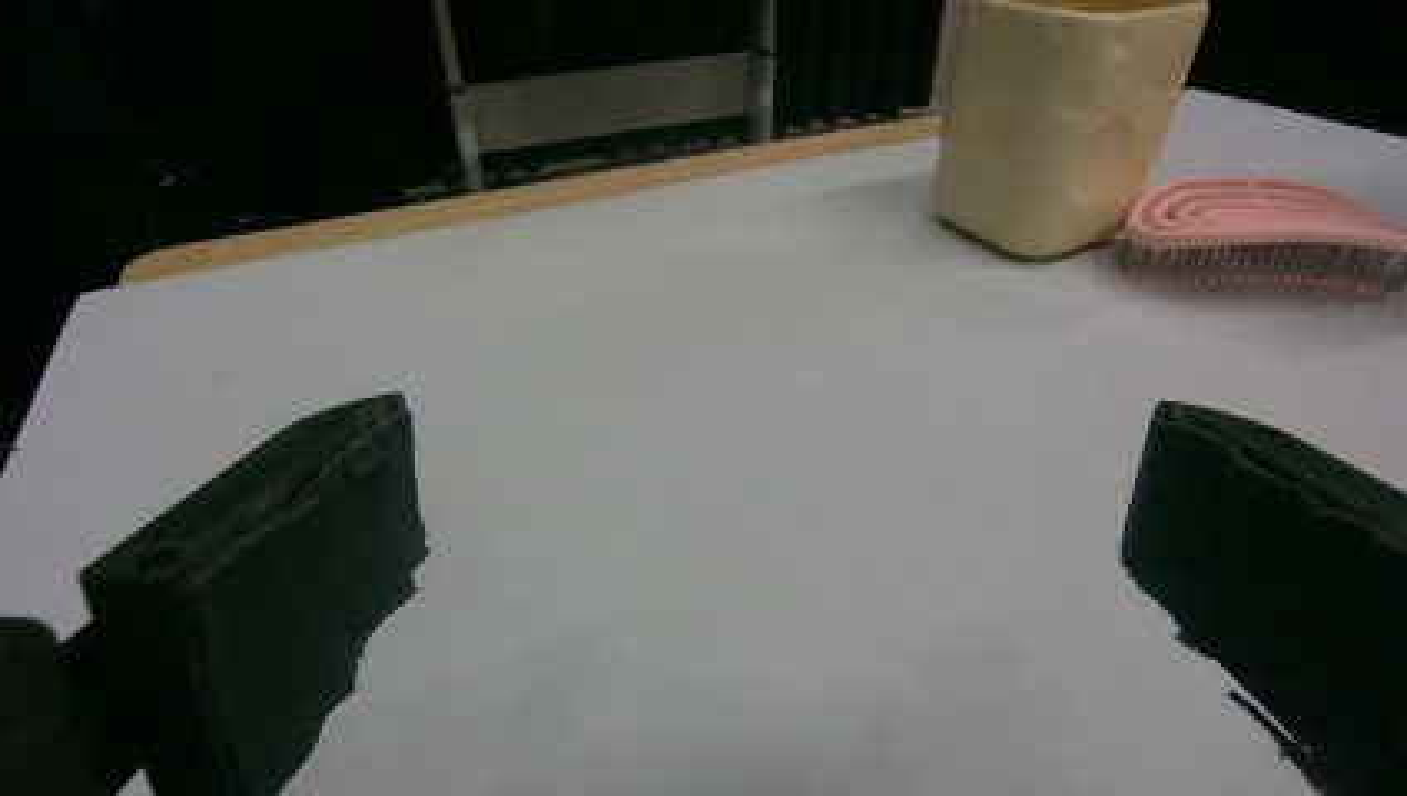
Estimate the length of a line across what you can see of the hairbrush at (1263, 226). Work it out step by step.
Actual size: about 5.2 cm
Edge pixels: (1261, 286), (1266, 180)
Size in pixels = sqrt((1266 - 1261)^2 + (286 - 180)^2) = 106 px
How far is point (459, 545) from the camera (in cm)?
21.2
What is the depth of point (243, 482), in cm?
6.7
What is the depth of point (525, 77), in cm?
162.3
